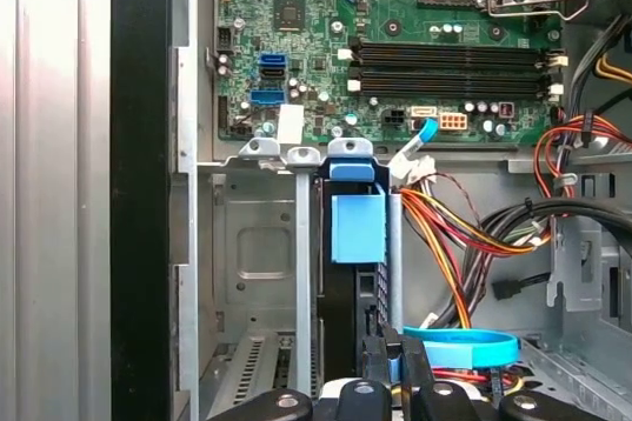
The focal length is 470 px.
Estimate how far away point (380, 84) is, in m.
0.317
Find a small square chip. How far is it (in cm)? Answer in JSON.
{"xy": [287, 8], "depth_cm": 31.5}
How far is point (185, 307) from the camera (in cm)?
16.2
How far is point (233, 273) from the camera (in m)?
0.324
